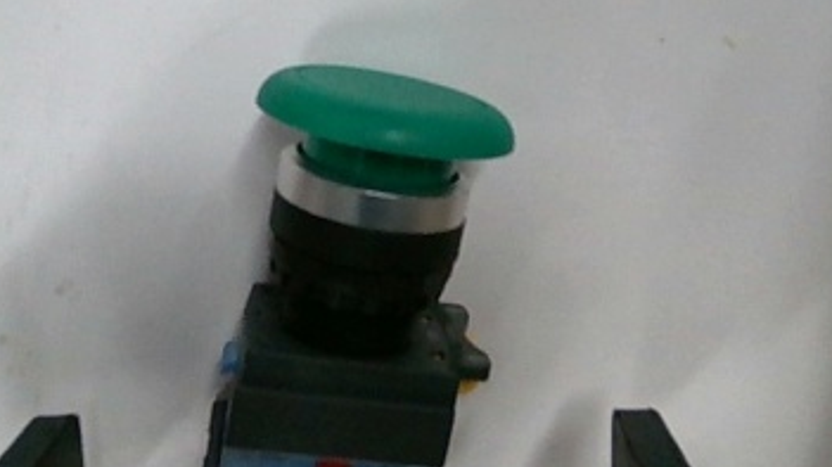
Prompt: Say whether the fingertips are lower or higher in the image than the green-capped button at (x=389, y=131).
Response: In the image, the fingertips appear lower than the green-capped button at (x=389, y=131).

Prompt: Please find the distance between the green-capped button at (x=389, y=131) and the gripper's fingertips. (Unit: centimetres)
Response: My estimate: 6.7 centimetres.

